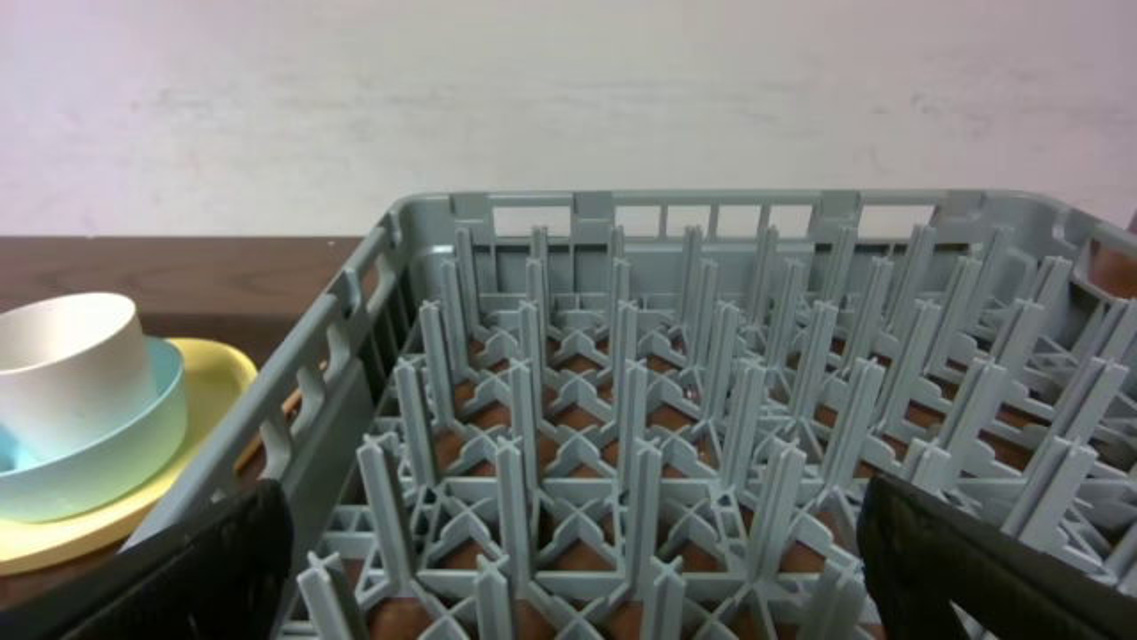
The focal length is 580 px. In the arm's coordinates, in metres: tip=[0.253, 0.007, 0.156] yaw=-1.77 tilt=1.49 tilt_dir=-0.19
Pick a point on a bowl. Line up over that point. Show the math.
Bowl: at (54, 489)
Where the gripper would land: below the image
Offset right in the image ≈ -0.256 m
Offset up in the image ≈ 0.134 m
Image right, in the arm's axes = (cos(yaw), sin(yaw)) = (cos(-1.77), sin(-1.77)) = (-0.198, -0.980)
Image up, in the arm's axes = (-sin(yaw), cos(yaw)) = (0.980, -0.198)
Move = offset right × image right + offset up × image up = -0.256 × (-0.198, -0.980) + 0.134 × (0.980, -0.198) = (0.182, 0.224) m
Goal = tip + move = (0.253, 0.007) + (0.182, 0.224) = (0.435, 0.231) m
Distance to move = √(0.182² + 0.224²) = 0.289 m
Lined up already (within 0.02 m)? 0.289 ≥ 0.02, so no
